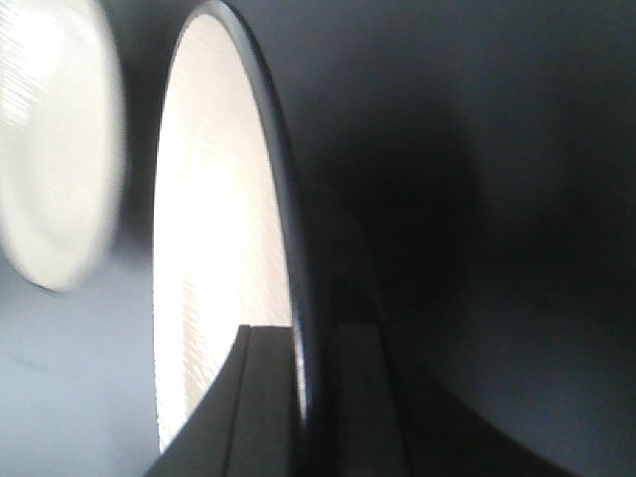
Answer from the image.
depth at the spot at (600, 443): 18 cm
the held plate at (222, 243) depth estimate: 21 cm
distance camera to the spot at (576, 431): 18 cm
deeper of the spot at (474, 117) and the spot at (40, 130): The spot at (40, 130)
